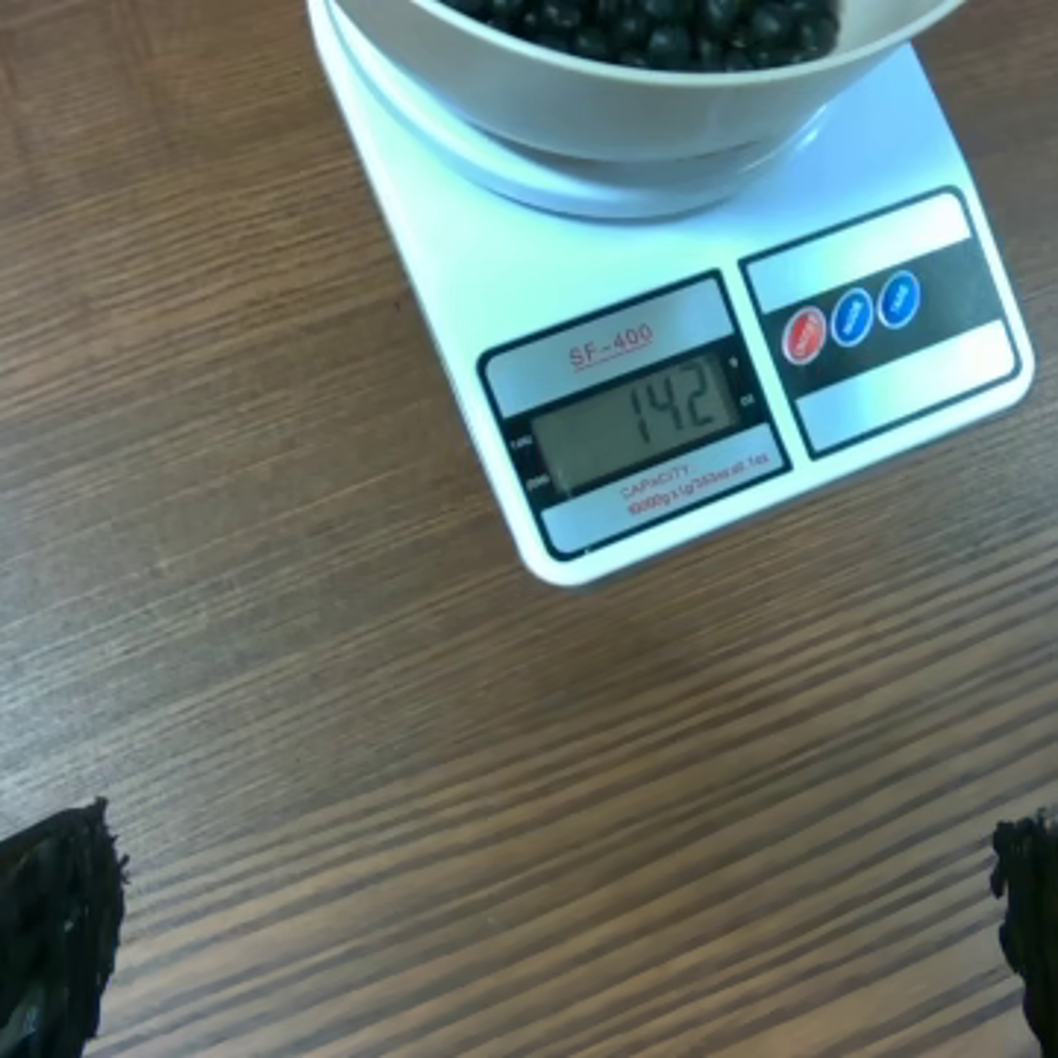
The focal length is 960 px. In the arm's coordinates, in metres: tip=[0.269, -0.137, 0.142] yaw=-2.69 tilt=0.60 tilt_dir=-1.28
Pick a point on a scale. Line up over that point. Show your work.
Scale: at (451, 280)
Where the gripper would land: (513, 740)
Gap right in the image ≈ -0.019 m
Gap up in the image ≈ 0.112 m
Image right, in the arm's axes = (cos(yaw), sin(yaw)) = (cos(-2.69), sin(-2.69)) = (-0.900, -0.436)
Image up, in the arm's axes = (-sin(yaw), cos(yaw)) = (0.436, -0.900)
Move = gap right × image right + gap up × image up = -0.019 × (-0.900, -0.436) + 0.112 × (0.436, -0.900) = (0.066, -0.093) m
Goal = tip + move = (0.269, -0.137) + (0.066, -0.093) = (0.335, -0.230) m
Distance to move = √(0.066² + (-0.093)²) = 0.114 m
Lined up to begin with (within 0.02 m)? 0.114 ≥ 0.02, so no
